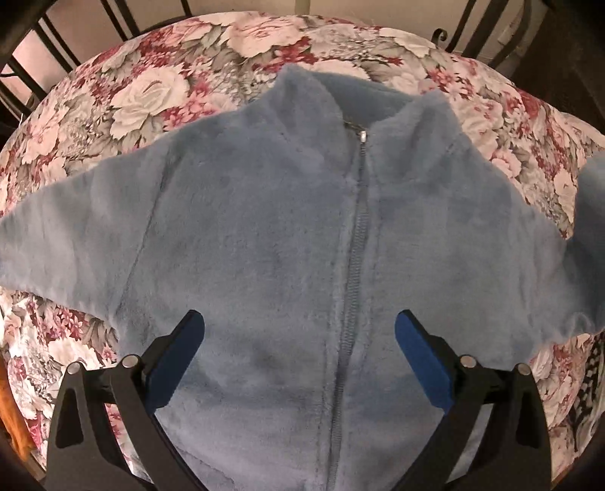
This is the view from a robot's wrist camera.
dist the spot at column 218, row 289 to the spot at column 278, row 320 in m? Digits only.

0.044

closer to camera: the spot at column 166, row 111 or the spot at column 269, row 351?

spot at column 269, row 351

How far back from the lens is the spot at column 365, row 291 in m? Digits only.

0.142

